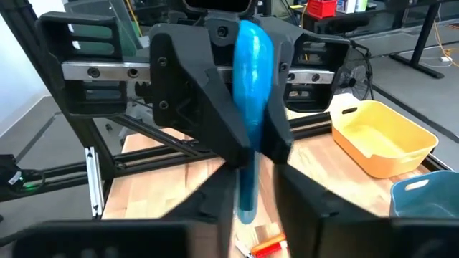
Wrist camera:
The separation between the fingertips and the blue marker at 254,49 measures 2 in.
